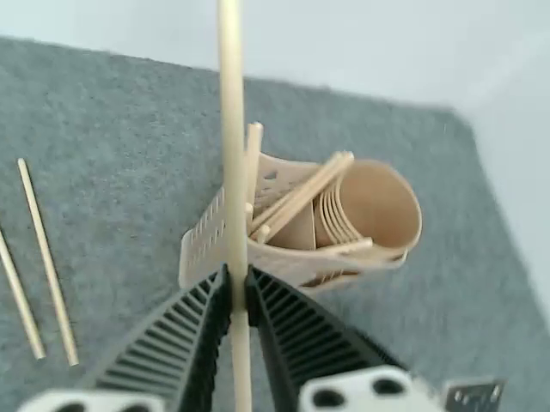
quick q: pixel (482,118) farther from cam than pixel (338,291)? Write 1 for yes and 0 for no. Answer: 1
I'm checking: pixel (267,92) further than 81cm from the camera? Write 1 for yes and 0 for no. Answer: 0
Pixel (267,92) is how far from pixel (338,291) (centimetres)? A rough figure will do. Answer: 28
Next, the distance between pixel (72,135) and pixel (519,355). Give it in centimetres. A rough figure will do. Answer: 60
